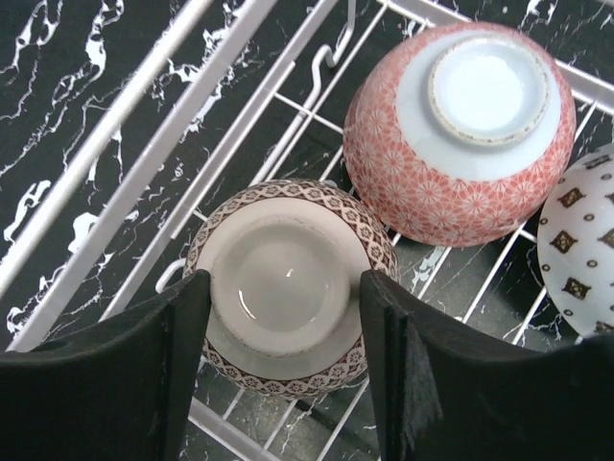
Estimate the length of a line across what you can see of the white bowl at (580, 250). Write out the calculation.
True size: about 8.6 cm
Opposite edges: (575, 162), (575, 330)
Size in pixels = 330 - 162 = 168 px
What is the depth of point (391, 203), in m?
0.18
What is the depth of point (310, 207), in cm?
15.6
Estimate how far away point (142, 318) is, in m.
0.09
